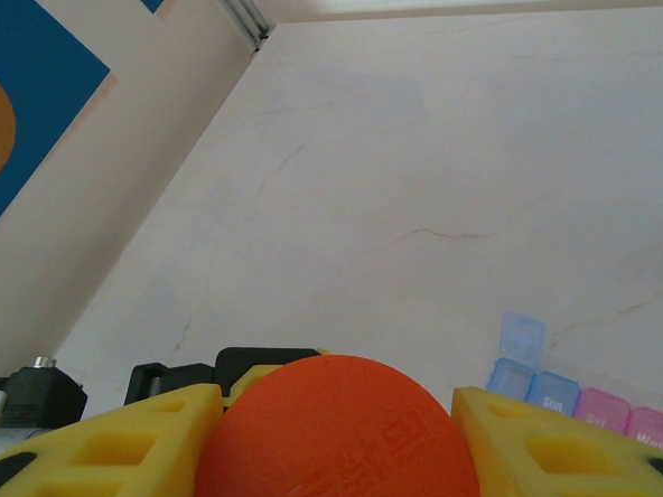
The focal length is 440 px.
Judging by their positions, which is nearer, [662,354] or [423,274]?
[662,354]

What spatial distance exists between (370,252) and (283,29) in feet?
1.52

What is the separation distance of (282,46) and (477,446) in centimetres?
71.4

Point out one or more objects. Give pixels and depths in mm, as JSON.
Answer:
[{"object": "cap", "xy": [335, 441], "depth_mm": 75}]

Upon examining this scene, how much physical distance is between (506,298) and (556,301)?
0.04 m

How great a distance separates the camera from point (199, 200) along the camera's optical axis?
1.972ft

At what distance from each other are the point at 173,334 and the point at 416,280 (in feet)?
0.95

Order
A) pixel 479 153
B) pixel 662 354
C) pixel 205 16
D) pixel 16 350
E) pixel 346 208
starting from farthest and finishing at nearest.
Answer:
1. pixel 205 16
2. pixel 16 350
3. pixel 346 208
4. pixel 479 153
5. pixel 662 354

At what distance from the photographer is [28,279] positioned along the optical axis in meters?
0.61

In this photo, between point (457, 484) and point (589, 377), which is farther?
point (589, 377)

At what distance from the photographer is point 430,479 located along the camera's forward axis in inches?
2.84

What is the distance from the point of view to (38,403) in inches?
4.08

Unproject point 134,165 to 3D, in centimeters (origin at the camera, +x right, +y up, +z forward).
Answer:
(-30.7, 13.0, 68.5)

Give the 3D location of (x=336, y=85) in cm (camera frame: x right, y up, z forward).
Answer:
(0.7, 21.6, 58.3)

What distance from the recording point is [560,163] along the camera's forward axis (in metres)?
0.39

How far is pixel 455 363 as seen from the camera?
35.4cm

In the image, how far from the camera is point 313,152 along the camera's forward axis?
1.785 ft

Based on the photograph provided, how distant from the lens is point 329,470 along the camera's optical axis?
7.2cm
